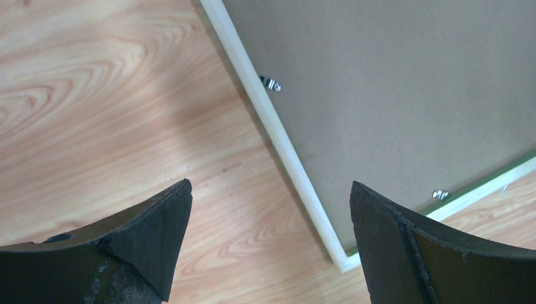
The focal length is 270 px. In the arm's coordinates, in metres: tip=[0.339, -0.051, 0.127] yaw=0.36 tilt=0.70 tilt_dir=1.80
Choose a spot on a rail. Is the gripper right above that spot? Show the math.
Rail: at (279, 145)
Where the gripper would land: (257, 148)
Gap right in the image ≈ 0.021 m
Gap up in the image ≈ 0.003 m
Image right, in the arm's axes = (cos(yaw), sin(yaw)) = (cos(0.36), sin(0.36)) = (0.936, 0.352)
Image up, in the arm's axes = (-sin(yaw), cos(yaw)) = (-0.352, 0.936)
Move = gap right × image right + gap up × image up = 0.021 × (0.936, 0.352) + 0.003 × (-0.352, 0.936) = (0.019, 0.010) m
Goal = tip + move = (0.339, -0.051) + (0.019, 0.010) = (0.358, -0.041) m
Distance to move = √(0.019² + 0.010²) = 0.021 m
Lined up (within 0.02 m)? 0.021 ≥ 0.02, so no
